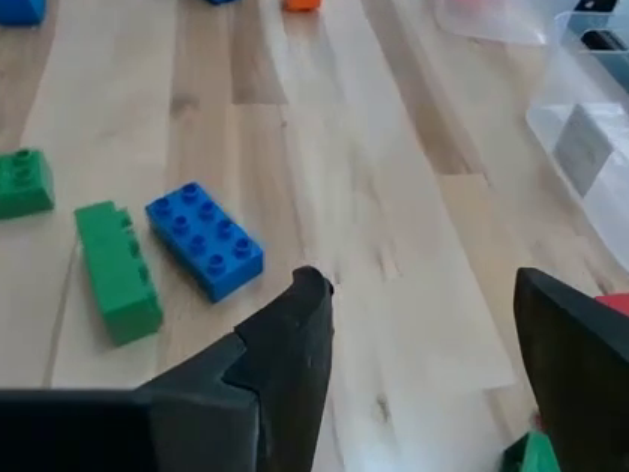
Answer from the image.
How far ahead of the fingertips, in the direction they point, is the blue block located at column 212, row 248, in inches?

5.2 in

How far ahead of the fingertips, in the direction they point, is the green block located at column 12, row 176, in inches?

6.1 in

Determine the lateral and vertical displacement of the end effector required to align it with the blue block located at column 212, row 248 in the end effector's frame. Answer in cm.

Left by 9.5 cm, down by 5.1 cm

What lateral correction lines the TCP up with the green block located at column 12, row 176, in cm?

Left by 20.8 cm

